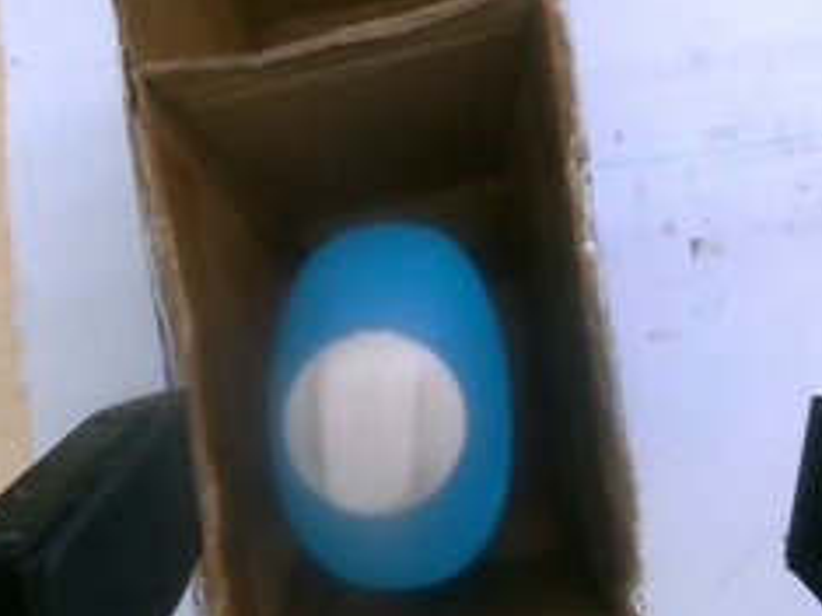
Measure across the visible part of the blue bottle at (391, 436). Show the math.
True size ~ 8.0 cm
Edges: (391, 225), (391, 586)
Apparent size = 586 - 225 = 361 px
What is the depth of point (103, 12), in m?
0.352
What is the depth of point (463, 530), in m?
0.158
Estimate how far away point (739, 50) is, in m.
0.327
